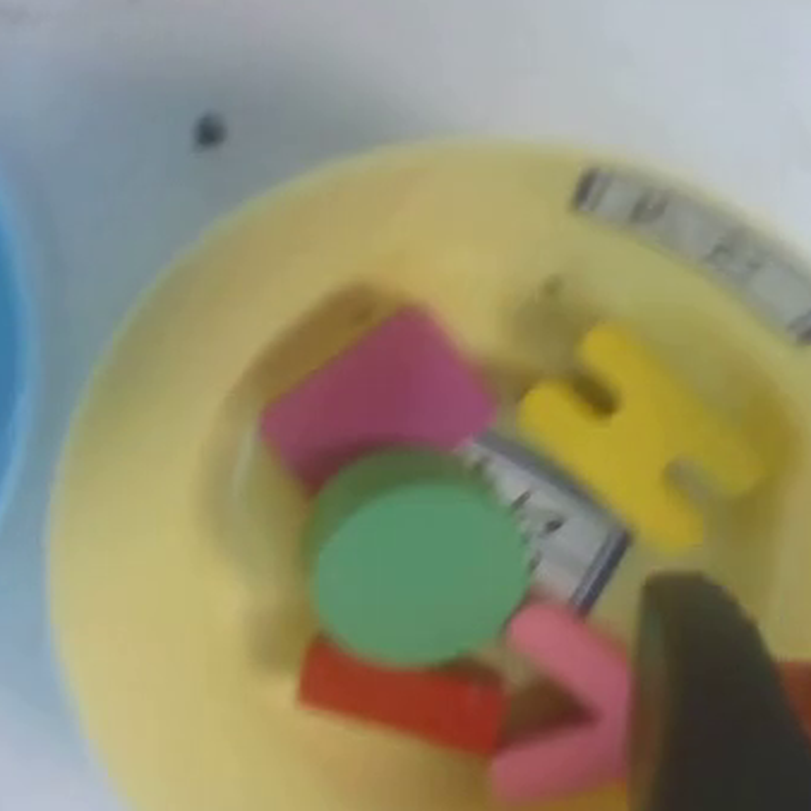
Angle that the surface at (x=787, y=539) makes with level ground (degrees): 52
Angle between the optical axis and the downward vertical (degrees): 8
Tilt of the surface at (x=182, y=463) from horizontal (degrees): 71
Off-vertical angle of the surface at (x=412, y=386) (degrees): 88
